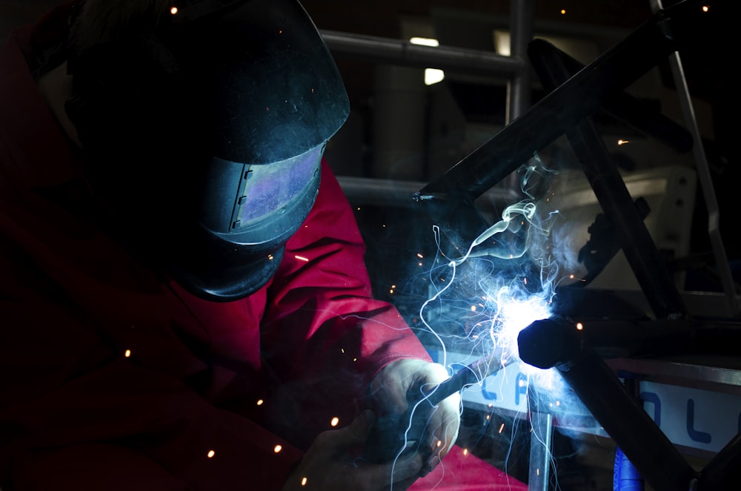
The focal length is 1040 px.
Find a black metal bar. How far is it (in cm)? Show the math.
Pixel: (612, 196)
Edge pixels: (536, 42), (672, 314)
Size in pixels = √((672 - 536)² + (314 - 42)²) = 304 px
Actual size ≈ 40.5 cm
Depth = focal length × actual size / size in pixels = 1040 × 40.5 / 304 = 138.6 cm
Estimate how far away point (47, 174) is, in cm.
125.8
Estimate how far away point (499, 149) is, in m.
1.24
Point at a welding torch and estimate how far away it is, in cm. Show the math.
Pixel: (421, 411)
Edge pixels: (366, 458), (501, 350)
Size in pixels = √((501 - 366)² + (458 - 350)²) = 173 px
Actual size ≈ 19.7 cm
Depth = focal length × actual size / size in pixels = 1040 × 19.7 / 173 = 118.4 cm
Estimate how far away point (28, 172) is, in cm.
125.4
